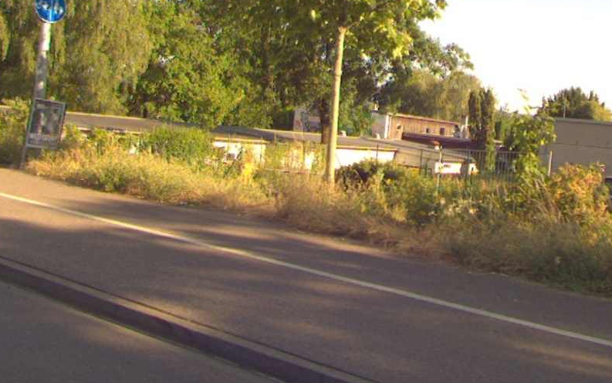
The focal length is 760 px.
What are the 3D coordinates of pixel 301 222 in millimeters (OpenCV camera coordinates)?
(-28, 372, 9862)

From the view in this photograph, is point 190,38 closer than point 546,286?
No

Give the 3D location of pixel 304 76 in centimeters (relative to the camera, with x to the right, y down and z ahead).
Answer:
(3, -639, 4411)

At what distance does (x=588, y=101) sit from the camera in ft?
200

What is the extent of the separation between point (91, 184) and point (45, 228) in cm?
383

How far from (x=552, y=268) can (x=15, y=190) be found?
25.7 ft

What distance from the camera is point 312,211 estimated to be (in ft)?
32.8

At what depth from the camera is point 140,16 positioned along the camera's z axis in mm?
65613

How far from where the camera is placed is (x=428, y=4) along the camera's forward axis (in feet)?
37.2

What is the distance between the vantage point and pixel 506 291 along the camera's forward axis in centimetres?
714

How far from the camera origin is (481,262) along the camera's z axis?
8.12 meters

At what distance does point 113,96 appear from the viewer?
62321 millimetres

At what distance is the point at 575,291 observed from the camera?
7.27 meters

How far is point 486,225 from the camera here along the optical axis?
31.9 ft

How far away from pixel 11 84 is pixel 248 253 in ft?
170

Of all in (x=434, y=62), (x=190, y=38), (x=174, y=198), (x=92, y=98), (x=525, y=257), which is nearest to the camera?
(x=525, y=257)

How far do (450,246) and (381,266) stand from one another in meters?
1.03

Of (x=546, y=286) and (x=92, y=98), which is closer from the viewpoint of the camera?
(x=546, y=286)

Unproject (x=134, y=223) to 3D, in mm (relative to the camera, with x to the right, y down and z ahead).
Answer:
(-2037, 358, 9691)

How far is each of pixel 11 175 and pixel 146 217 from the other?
446 centimetres

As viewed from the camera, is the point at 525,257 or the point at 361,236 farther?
the point at 361,236

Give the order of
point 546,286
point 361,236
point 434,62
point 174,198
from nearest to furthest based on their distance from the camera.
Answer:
point 546,286 → point 361,236 → point 174,198 → point 434,62

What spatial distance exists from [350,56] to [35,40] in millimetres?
47922
